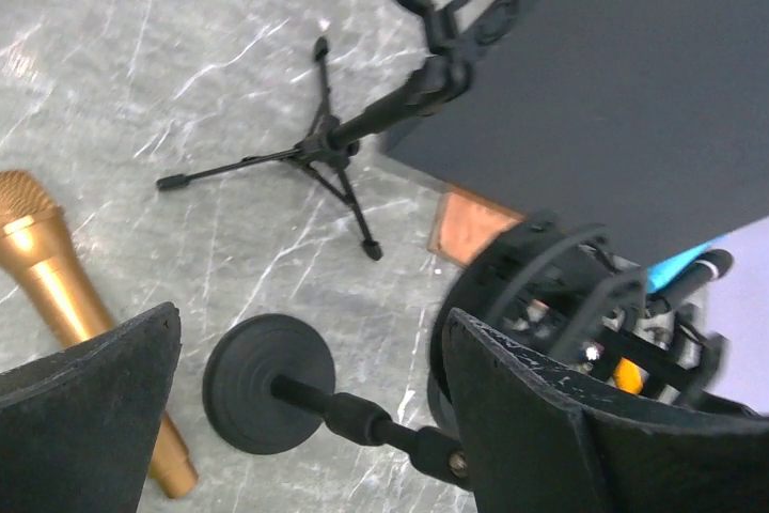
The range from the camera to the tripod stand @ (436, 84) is twenty-two centimetres.
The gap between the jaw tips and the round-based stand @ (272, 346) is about twenty-two centimetres.
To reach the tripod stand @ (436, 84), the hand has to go right.
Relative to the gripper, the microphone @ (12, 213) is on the left.
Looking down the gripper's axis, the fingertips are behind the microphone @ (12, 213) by ten centimetres.
